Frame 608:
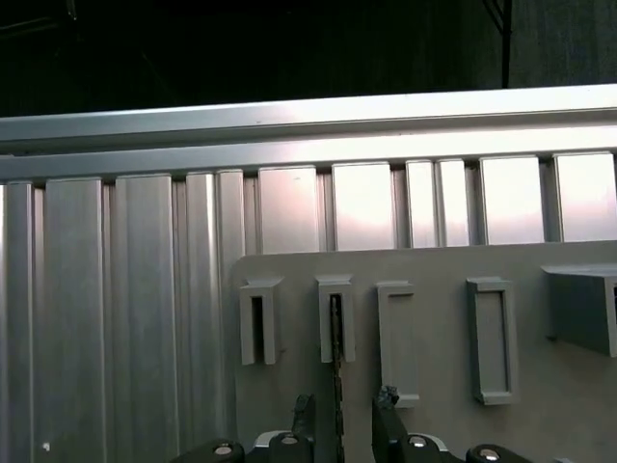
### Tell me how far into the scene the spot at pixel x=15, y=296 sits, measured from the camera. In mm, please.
206 millimeters

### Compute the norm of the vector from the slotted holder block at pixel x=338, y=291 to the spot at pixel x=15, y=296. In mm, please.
176 millimeters

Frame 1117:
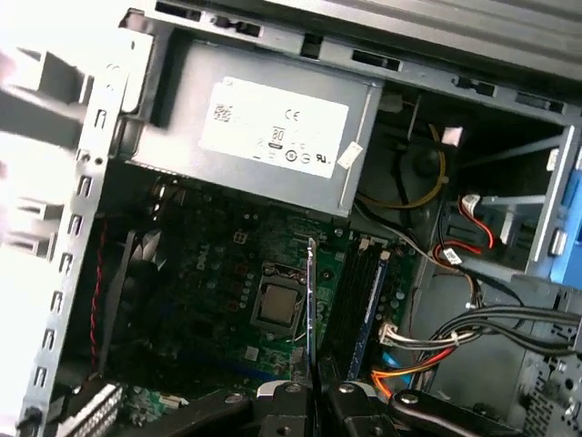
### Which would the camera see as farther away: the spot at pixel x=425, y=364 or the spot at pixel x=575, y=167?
the spot at pixel x=425, y=364

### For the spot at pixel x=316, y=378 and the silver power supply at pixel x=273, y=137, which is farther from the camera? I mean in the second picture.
the silver power supply at pixel x=273, y=137

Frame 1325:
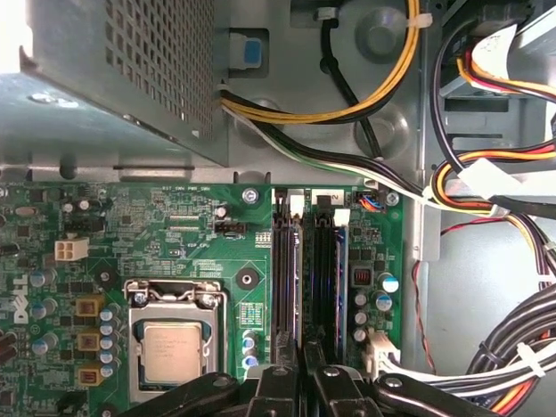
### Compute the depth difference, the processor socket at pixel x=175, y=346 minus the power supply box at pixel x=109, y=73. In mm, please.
120 millimeters

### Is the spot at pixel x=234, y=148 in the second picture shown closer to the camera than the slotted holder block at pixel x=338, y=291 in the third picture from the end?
no

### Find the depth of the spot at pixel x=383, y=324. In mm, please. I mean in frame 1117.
335 millimeters

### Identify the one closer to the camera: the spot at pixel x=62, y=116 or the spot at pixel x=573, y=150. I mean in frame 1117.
the spot at pixel x=573, y=150

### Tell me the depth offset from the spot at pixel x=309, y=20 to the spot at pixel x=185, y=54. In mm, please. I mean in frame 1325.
-80 millimeters

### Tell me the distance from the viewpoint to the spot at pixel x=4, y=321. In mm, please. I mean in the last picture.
186 millimeters

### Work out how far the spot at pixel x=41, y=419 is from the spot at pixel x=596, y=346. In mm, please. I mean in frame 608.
275 millimeters

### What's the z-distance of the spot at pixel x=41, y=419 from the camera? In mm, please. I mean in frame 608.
204 millimeters

